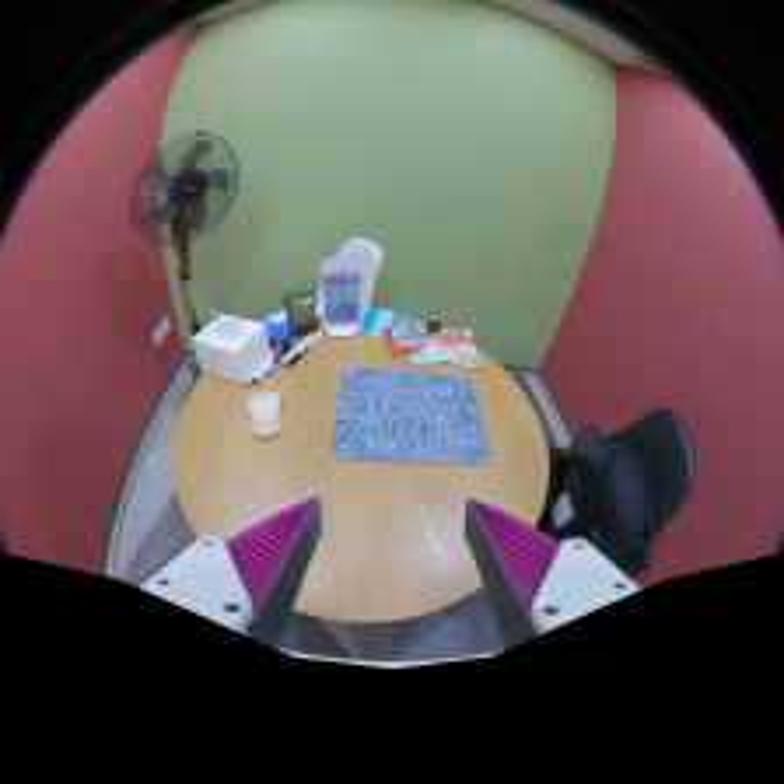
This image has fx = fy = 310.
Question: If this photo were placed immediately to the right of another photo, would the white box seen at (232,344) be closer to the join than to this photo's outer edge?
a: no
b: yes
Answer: b

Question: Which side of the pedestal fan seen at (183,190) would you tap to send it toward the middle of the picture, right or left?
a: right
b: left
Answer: b

